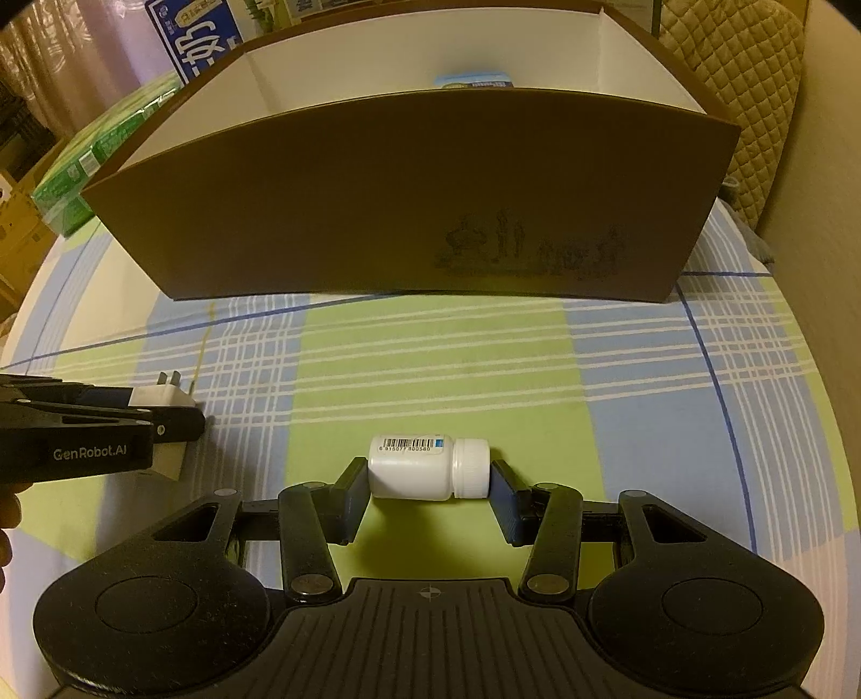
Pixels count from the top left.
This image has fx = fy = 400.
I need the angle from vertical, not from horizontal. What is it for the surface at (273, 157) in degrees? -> 2
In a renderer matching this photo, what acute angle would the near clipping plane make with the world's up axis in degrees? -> 57
